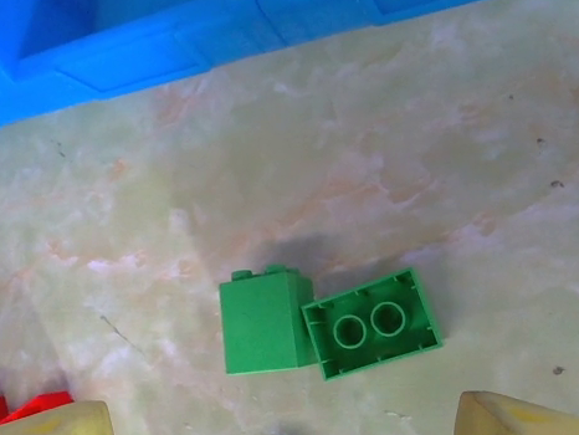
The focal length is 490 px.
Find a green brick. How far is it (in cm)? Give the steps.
Location: (266, 338)
Endpoints: (265, 273), (272, 371)
Size in pixels = sqrt((272 - 265)**2 + (371 - 273)**2) = 98 px
True size ~ 3.9 cm
Distance from the camera = focal length * true size / size in pixels = 490 * 3.9 / 98 = 19.5 cm
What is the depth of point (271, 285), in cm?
19.8
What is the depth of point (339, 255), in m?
0.22
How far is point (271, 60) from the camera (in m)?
0.26
